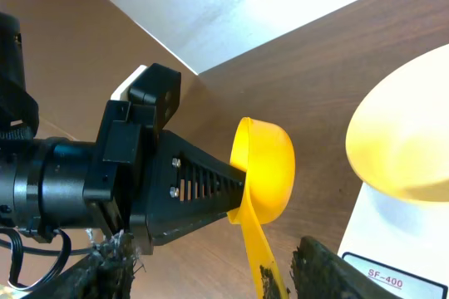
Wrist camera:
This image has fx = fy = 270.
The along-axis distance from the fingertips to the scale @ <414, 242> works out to 7.1 centimeters.
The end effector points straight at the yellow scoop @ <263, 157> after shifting 2.5 centimeters right and 0.4 centimeters up.
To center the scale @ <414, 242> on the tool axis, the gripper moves 13.6 centimeters right and 6.4 centimeters down.
